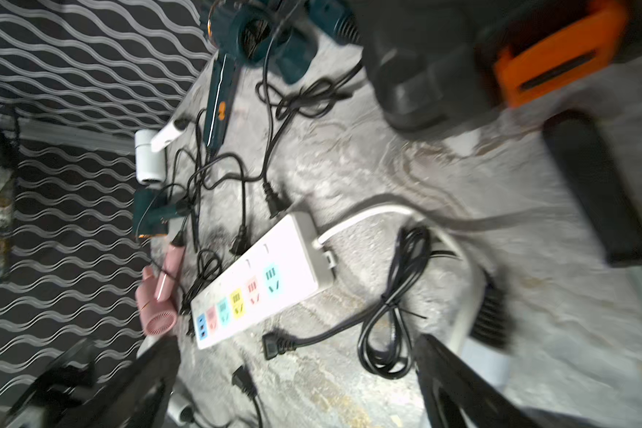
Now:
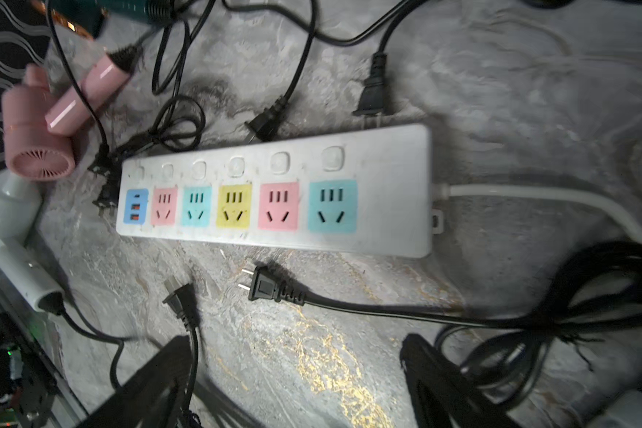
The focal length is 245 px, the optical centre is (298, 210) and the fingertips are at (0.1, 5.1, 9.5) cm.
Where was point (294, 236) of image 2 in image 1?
[266, 307]
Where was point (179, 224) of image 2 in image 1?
[221, 327]
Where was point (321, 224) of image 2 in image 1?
[272, 293]
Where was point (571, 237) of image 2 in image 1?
[394, 232]
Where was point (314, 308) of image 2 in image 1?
[302, 349]
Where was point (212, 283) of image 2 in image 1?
[254, 358]
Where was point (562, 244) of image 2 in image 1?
[391, 238]
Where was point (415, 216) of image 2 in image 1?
[305, 267]
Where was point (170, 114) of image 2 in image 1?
[202, 261]
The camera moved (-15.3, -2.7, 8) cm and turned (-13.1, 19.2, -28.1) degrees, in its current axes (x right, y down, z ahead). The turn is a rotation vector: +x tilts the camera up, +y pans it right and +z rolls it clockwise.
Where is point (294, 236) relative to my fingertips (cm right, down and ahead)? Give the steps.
In image 1: (266, 307)
Lens distortion: small
Corrected for the turn = (266, 307) rotated by (13.1, -19.2, 28.1) degrees = (149, 208)
Parallax in x = 149 - 294 = -145 px
Pixels from centre = 149 - 298 = -149 px
Depth = (focal length * move right - pixels from centre * move ahead) / parallax = (245 * (-15.3) - (-149) * 8) / (-145) = (-3748.5 - (-1192)) / (-145) = -2556.5 / (-145) = 17.6 cm
Right of the camera ~ -0.3 cm
Down from the camera ~ 1.7 cm
Offset = (right, down, depth) - fingertips = (-0.3, 1.7, 17.6) - (0.1, 5.1, 9.5) = (-0.4, -3.4, 8.1) cm
If I closed now, would that point be between the fingertips? no
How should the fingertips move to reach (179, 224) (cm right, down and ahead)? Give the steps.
In image 1: (221, 327)
Lens distortion: small
Corrected for the turn = (221, 327) rotated by (13.1, -19.2, 28.1) degrees = (85, 206)
Parallax in x = 85 - 179 = -94 px
Pixels from centre = 85 - 298 = -213 px
Depth = (focal length * move right - pixels from centre * move ahead) / parallax = (245 * (-15.3) - (-213) * 8) / (-94) = (-3748.5 - (-1704)) / (-94) = -2044.5 / (-94) = 21.8 cm
Right of the camera = (x - centre x) * depth / focal length = (179 - 298) * 21.8 / 245 = -10.6 cm
Down from the camera = (y - centre y) * depth / focal length = (224 - 210) * 21.8 / 245 = 1.2 cm
Offset = (right, down, depth) - fingertips = (-10.6, 1.2, 21.8) - (0.1, 5.1, 9.5) = (-10.7, -3.9, 12.3) cm
If I closed now, would that point be between the fingertips? no
